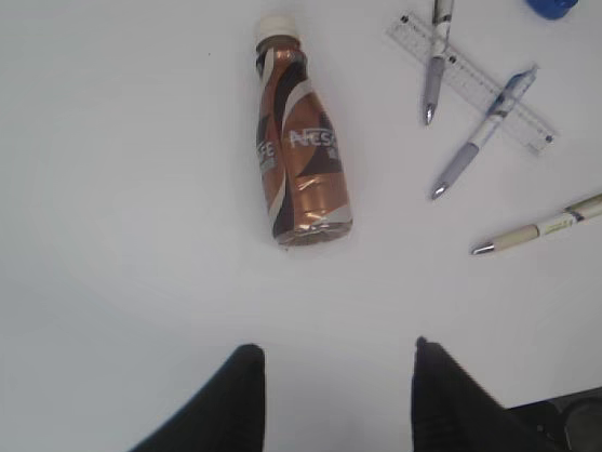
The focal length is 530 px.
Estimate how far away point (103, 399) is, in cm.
36.3
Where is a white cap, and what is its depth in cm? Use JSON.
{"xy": [278, 24], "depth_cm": 38.2}
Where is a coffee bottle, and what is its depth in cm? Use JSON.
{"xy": [304, 183], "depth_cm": 34.5}
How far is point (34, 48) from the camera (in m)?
0.391
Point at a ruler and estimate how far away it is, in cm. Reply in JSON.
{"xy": [410, 31], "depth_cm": 43.4}
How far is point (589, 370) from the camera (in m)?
0.416
